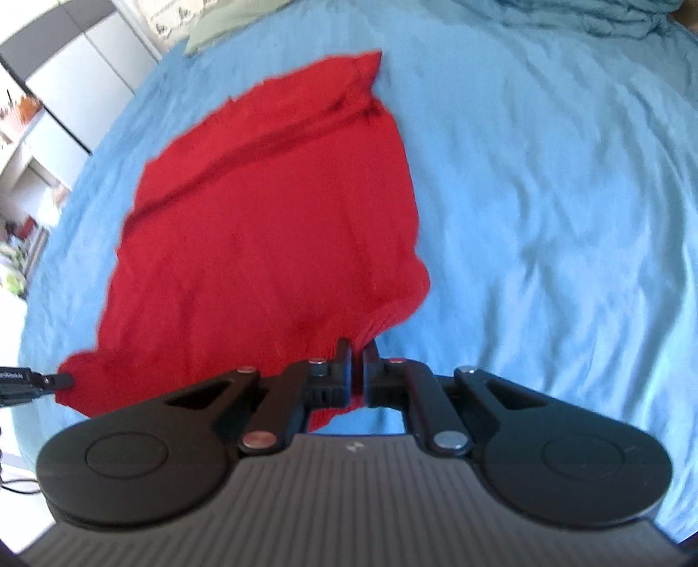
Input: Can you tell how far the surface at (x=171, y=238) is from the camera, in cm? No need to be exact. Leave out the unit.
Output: 38
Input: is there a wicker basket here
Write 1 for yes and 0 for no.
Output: 0
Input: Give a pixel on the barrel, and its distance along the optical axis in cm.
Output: Barrel not visible.
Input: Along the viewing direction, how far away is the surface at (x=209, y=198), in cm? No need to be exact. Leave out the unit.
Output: 39
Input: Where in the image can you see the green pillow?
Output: (x=209, y=32)
